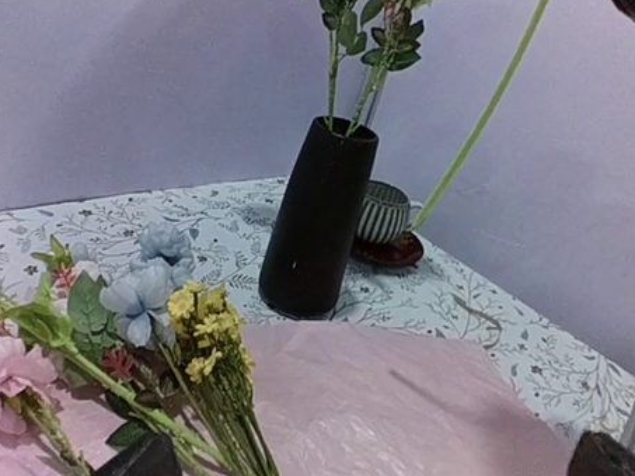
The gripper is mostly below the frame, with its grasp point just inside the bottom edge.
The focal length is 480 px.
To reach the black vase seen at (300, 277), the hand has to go left.
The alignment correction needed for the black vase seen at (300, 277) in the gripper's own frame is 8 cm left and 18 cm down.
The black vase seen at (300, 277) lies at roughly 50 cm from the camera.
